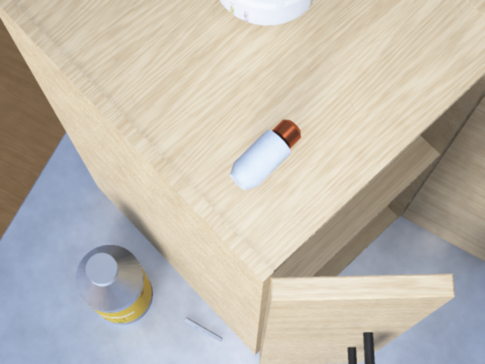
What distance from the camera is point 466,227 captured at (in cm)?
99.8

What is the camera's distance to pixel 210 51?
61.1 centimetres

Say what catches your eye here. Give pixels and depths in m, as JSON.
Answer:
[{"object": "plug", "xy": [265, 155], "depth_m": 0.571}, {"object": "bottle", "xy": [114, 284], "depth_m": 0.922}]

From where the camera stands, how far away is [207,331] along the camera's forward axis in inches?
41.35

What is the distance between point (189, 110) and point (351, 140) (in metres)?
0.104

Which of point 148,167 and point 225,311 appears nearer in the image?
point 148,167

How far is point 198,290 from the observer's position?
1.022 m

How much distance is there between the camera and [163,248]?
989 millimetres

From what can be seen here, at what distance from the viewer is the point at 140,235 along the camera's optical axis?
1.084m

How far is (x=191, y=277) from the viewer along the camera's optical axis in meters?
0.977

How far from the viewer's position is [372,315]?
645mm

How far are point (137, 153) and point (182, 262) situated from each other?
1.122ft

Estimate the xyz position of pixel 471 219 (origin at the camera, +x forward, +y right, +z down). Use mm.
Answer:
(968, 234, 38)

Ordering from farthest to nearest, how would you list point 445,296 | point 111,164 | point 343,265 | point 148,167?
1. point 343,265
2. point 111,164
3. point 148,167
4. point 445,296

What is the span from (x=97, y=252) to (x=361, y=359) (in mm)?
295

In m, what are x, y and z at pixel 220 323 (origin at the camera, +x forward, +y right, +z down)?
(1.057, -0.025, 0.157)

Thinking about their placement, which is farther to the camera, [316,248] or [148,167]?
[316,248]

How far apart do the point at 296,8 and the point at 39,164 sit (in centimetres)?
130.5
